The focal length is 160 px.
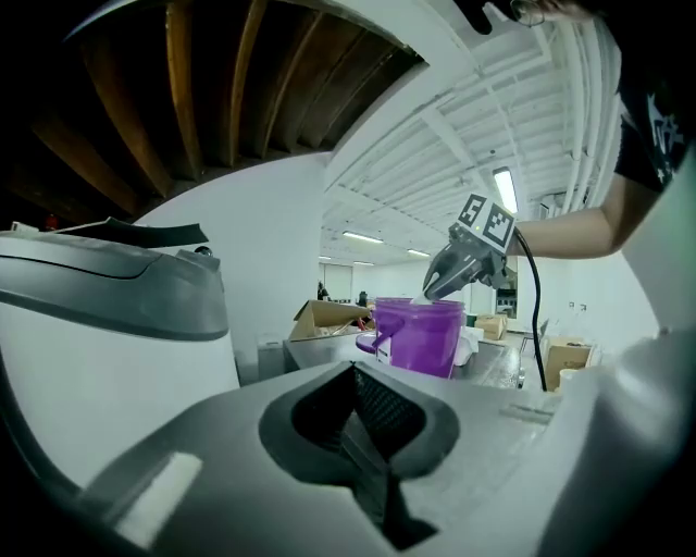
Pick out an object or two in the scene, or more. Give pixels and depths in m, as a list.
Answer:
- tub [421,335]: 0.217 m

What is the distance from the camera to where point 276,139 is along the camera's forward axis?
107.9 cm

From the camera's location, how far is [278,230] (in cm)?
134.2

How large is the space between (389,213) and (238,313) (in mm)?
3022

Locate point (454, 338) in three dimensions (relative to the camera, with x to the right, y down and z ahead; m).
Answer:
(0.164, 0.094, 0.225)

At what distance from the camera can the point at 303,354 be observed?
1.336 feet

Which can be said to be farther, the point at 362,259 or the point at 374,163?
the point at 362,259

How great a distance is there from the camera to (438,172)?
1.800 meters

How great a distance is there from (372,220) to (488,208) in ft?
11.604

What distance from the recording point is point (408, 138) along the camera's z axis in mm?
1356

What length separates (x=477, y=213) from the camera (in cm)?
19.8

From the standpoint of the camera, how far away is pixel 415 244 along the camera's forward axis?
15.728ft

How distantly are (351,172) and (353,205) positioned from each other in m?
0.724

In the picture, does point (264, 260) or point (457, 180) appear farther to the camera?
point (457, 180)

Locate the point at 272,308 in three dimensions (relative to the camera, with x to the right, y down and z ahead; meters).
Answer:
(-0.668, 0.252, 1.331)

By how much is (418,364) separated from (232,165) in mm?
1628

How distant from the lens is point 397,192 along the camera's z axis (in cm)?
242.2

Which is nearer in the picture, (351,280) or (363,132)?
(363,132)
